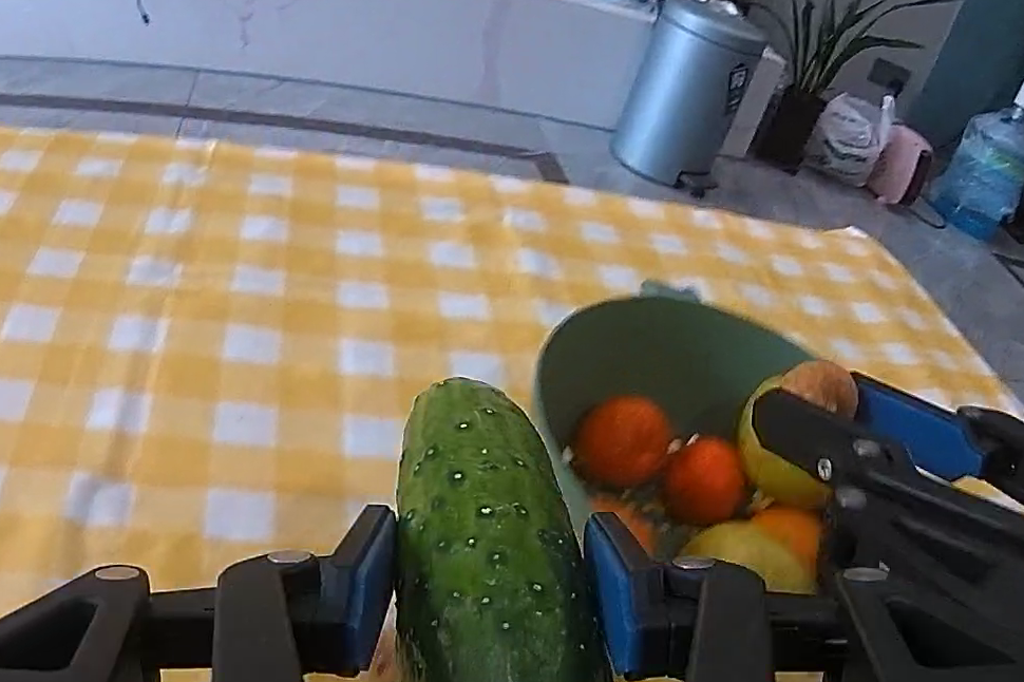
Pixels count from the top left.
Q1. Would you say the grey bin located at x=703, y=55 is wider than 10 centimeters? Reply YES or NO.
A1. YES

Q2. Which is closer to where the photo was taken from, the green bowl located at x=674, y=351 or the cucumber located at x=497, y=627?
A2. The cucumber

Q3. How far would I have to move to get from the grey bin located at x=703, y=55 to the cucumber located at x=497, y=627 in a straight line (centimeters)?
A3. 168.2 centimeters

